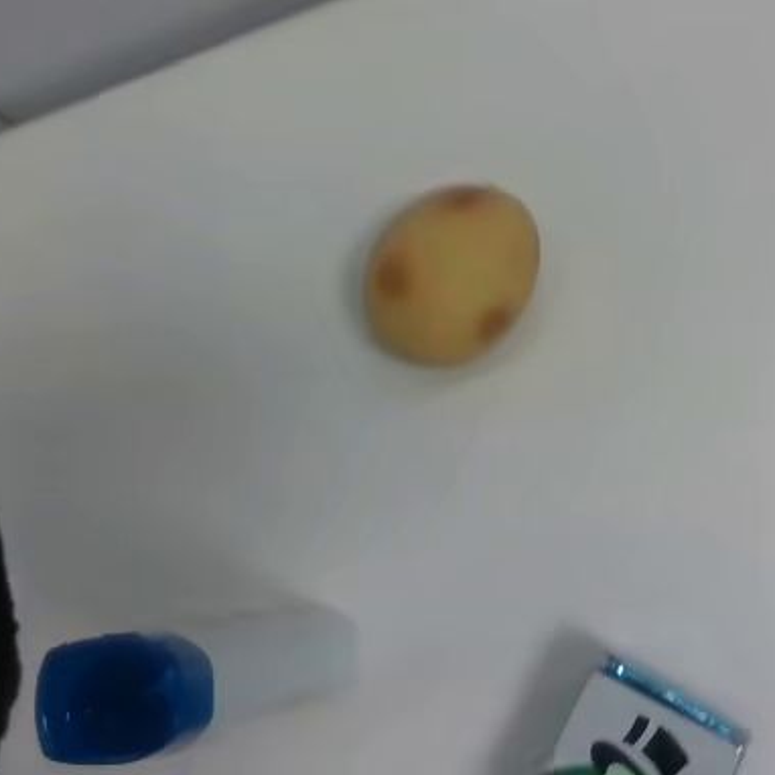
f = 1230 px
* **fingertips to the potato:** 0.330 metres
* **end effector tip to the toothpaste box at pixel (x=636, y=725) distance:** 0.318 metres
